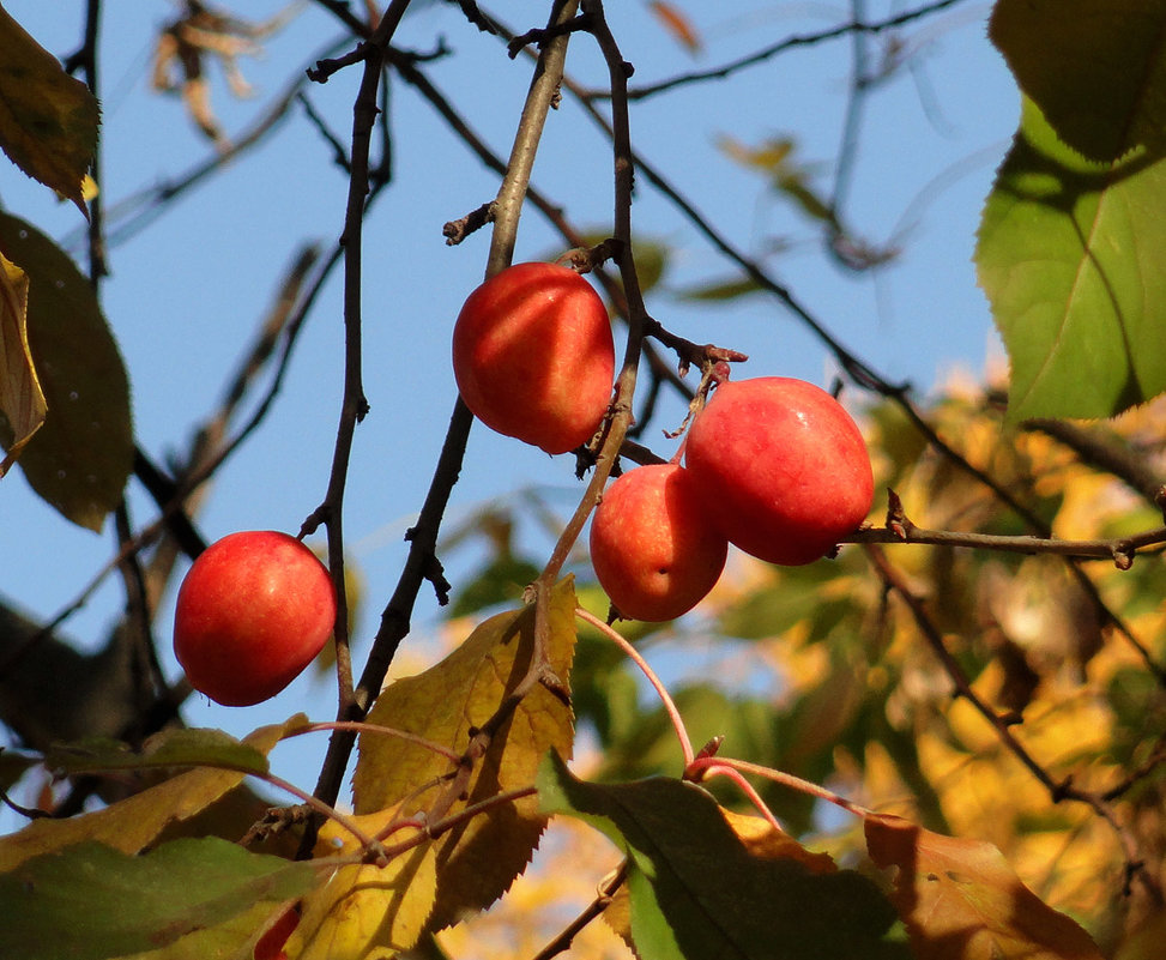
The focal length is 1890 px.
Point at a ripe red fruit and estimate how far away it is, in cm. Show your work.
Location: (535, 355)
Endpoints: (513, 266), (561, 451)
Size in pixels = √((561 - 513)² + (451 - 266)²) = 191 px
Actual size ≈ 2.6 cm
Depth = focal length × actual size / size in pixels = 1890 × 2.6 / 191 = 25.7 cm
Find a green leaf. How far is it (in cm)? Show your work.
Location: (722, 880)
Endpoints: (538, 790), (905, 959)
Size in pixels = √((905 - 538)² + (959 - 790)²) = 404 px
Actual size ≈ 4.6 cm
Depth = focal length × actual size / size in pixels = 1890 × 4.6 / 404 = 21.5 cm
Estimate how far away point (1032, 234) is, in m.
0.264
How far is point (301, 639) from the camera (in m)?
0.265
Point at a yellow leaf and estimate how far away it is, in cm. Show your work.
Location: (495, 773)
Endpoints: (433, 924), (562, 581)
Size in pixels = √((562 - 433)² + (924 - 581)²) = 366 px
Actual size ≈ 4.9 cm
Depth = focal length × actual size / size in pixels = 1890 × 4.9 / 366 = 25.3 cm
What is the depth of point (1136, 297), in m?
0.261
